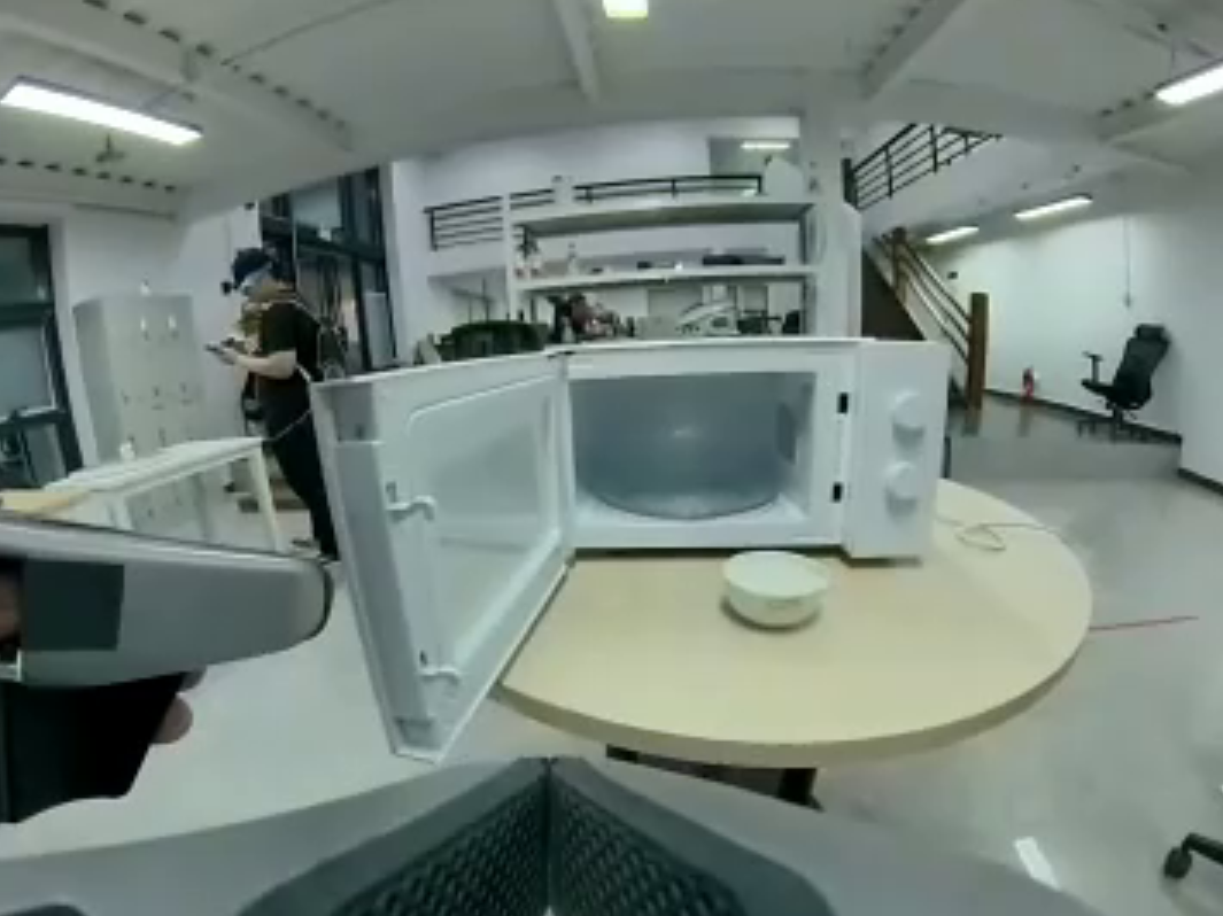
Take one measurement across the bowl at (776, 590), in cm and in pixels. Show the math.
Actual span ≈ 9.1 cm
Edge pixels: (725, 590), (825, 590)
Span in pixels = 825 - 725 = 100 px
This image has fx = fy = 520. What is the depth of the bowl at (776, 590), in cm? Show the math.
Distance from the camera = focal length × actual span / span in pixels = 520 × 9.1 / 100 = 47.3 cm
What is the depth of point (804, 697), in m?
0.368
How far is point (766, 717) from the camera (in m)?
0.354
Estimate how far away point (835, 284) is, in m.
3.115
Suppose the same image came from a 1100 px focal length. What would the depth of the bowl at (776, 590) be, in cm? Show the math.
Distance from the camera = focal length × actual span / span in pixels = 1100 × 9.1 / 100 = 100.1 cm
